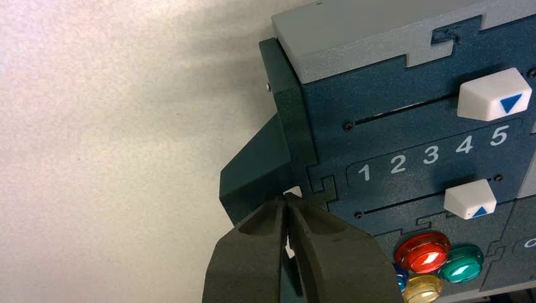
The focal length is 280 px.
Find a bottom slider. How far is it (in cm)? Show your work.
Pixel: (471, 198)
Endpoints: (464, 184), (473, 217)
Apparent size = √((473 - 464)² + (217 - 184)²) = 34 px
Physical size ≈ 1.5 cm
Distance = focal length × physical size / apparent size = 280 × 1.5 / 34 = 12.4 cm
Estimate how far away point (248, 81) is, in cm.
17.4
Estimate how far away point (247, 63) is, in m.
0.168
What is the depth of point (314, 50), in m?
0.086
